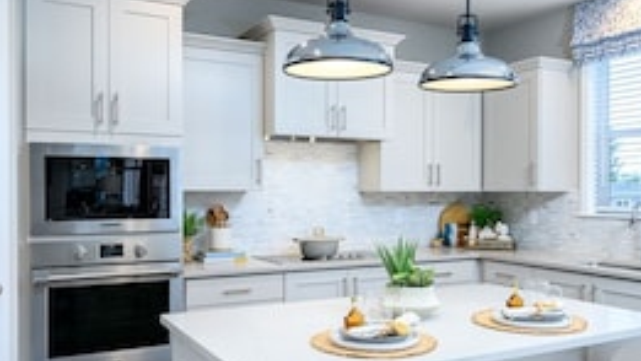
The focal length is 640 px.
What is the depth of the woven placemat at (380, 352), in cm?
184.4
